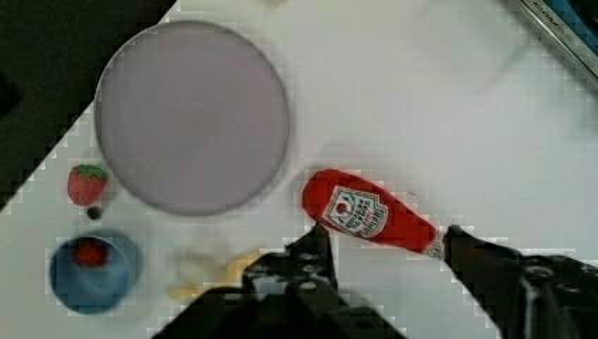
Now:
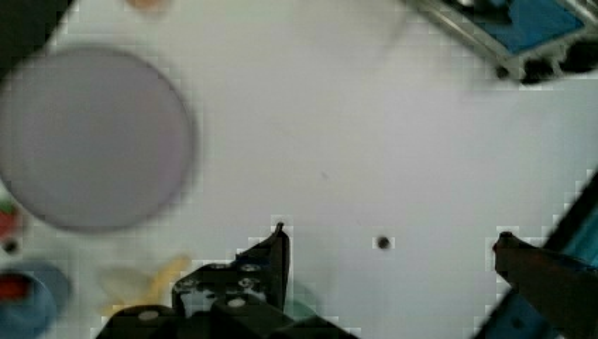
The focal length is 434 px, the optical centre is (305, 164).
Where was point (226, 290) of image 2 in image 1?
on the gripper
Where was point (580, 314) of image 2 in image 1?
on the gripper
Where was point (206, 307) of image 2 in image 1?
on the gripper
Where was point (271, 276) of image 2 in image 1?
on the gripper
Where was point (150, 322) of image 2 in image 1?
on the gripper
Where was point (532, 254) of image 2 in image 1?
on the gripper
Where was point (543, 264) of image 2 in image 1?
on the gripper
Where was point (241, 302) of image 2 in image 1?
on the gripper
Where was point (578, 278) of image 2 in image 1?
on the gripper
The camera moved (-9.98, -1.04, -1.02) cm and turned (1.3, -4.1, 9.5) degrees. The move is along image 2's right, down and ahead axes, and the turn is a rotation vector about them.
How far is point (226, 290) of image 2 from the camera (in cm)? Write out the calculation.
In image 1: it moves with the camera, so can't triangulate
Depth by eye ≈ 11.0 cm
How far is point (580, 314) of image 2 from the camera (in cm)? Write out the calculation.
In image 1: it moves with the camera, so can't triangulate
Depth by eye ≈ 12.0 cm
